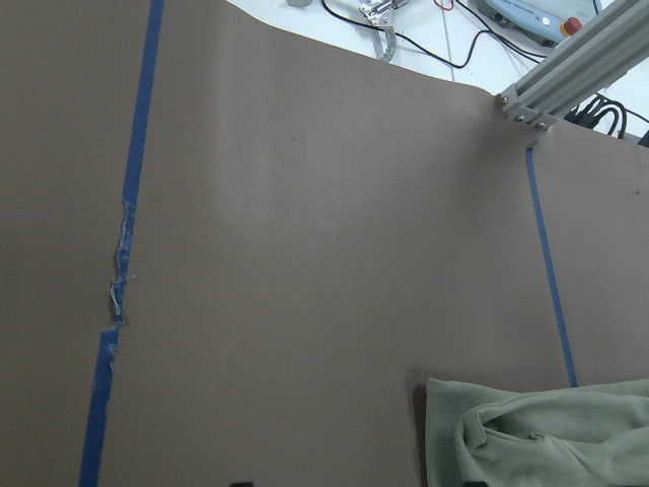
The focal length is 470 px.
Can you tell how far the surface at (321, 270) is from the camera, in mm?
370
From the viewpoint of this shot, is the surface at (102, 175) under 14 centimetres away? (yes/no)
no
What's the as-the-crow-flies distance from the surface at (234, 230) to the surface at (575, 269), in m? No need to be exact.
0.36
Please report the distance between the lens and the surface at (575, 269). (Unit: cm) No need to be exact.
49
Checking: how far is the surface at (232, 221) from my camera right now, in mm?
354
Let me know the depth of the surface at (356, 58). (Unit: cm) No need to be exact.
47
